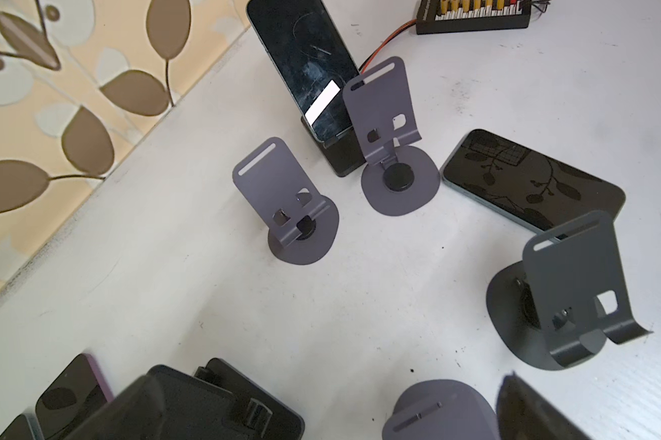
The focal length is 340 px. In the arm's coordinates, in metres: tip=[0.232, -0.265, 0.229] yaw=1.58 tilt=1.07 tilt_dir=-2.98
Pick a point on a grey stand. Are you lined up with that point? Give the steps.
Grey stand: at (439, 430)
Spot straight below the gripper: (387, 416)
Gap right in the image ≈ 0.028 m
Gap up in the image ≈ -0.006 m
Image right, in the arm's axes = (cos(yaw), sin(yaw)) = (cos(1.58), sin(1.58)) = (-0.009, 1.000)
Image up, in the arm's axes = (-sin(yaw), cos(yaw)) = (-1.000, -0.009)
Move = gap right × image right + gap up × image up = 0.028 × (-0.009, 1.000) + (-0.006) × (-1.000, -0.009) = (0.006, 0.028) m
Goal = tip + move = (0.232, -0.265) + (0.006, 0.028) = (0.238, -0.237) m
Distance to move = √(0.006² + 0.028²) = 0.029 m
Lined up (within 0.02 m)? 0.029 ≥ 0.02, so no
